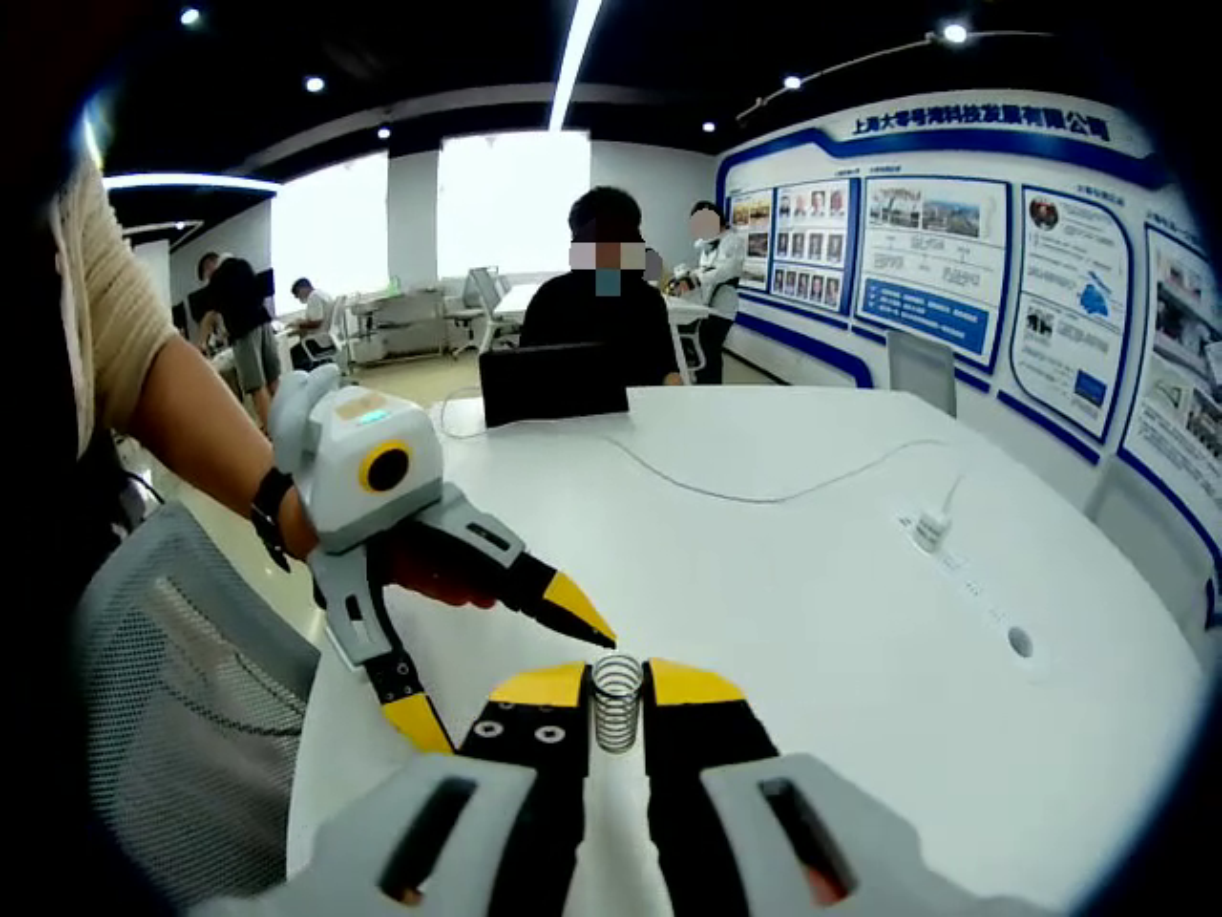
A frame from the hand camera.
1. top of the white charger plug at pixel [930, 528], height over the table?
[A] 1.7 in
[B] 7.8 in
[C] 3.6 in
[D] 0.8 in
[A]
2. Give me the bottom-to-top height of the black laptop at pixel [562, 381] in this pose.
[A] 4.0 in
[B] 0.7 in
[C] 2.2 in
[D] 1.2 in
[A]
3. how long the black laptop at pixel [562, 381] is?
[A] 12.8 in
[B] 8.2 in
[B]
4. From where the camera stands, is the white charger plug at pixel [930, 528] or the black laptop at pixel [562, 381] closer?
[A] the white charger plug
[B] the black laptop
[A]
